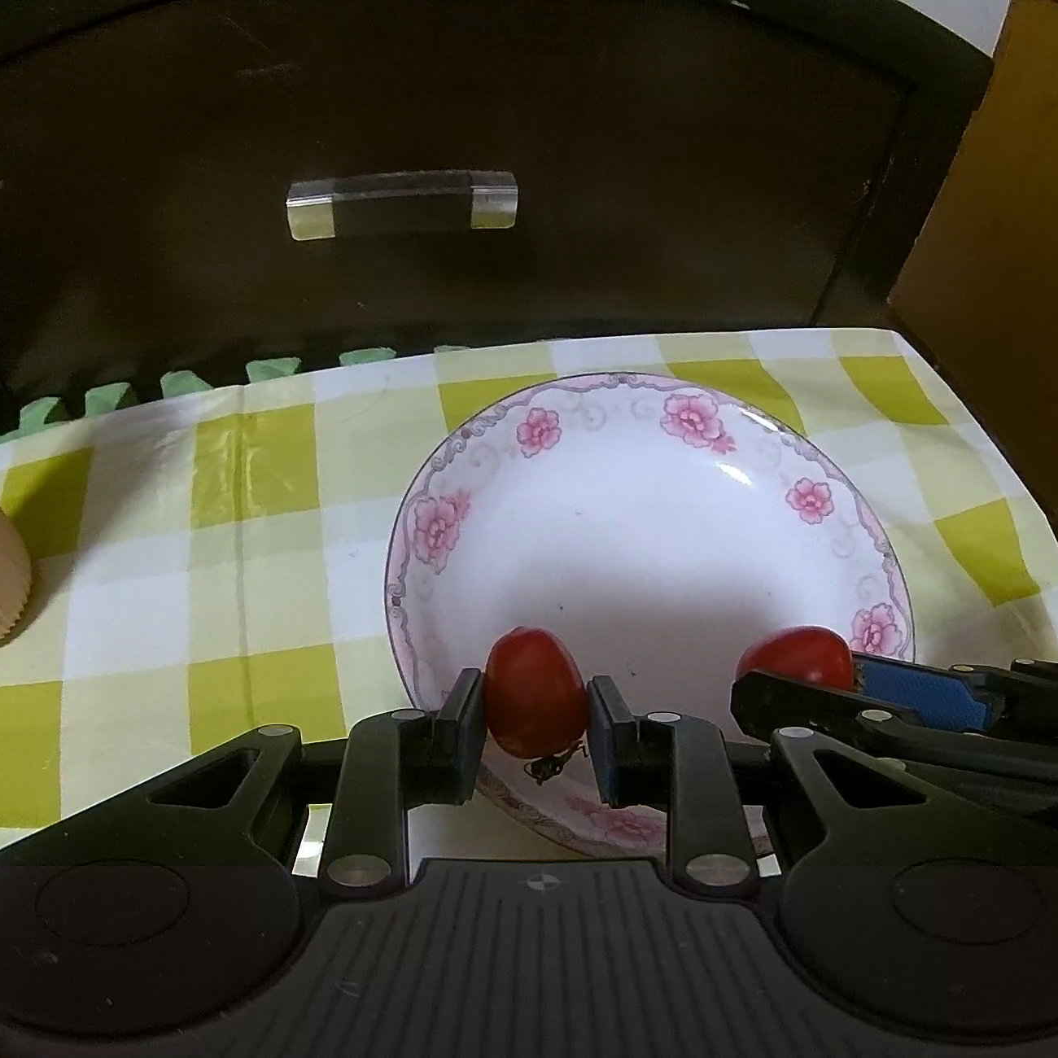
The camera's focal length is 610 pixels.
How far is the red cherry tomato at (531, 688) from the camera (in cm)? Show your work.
Real size ≈ 3.3 cm
Edges: (518, 628), (546, 755)
Size in pixels = sqrt((546 - 518)^2 + (755 - 628)^2) = 130 px
Depth = focal length * real size / size in pixels = 610 * 3.3 / 130 = 15.5 cm
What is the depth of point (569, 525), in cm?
22.6
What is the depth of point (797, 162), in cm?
22.3
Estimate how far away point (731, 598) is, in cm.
21.9
